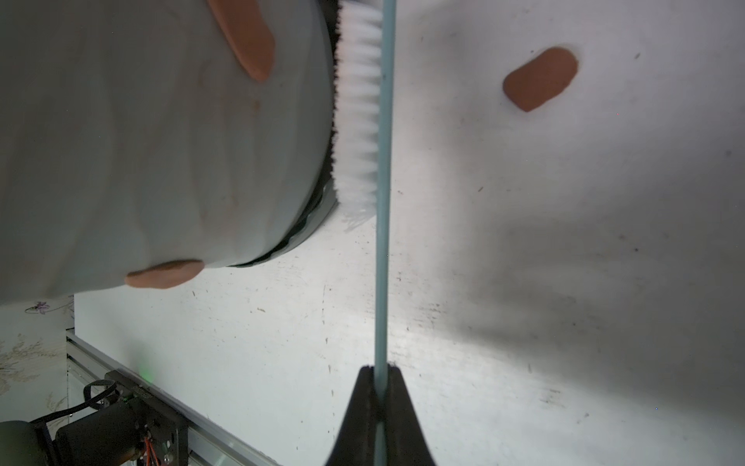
Question: How wide is the loose flake located at [541, 79], so I know how far to open the claw?
Answer: 1.9 centimeters

Question: Range to the loose flake located at [541, 79]?
Answer: 11.8 centimeters

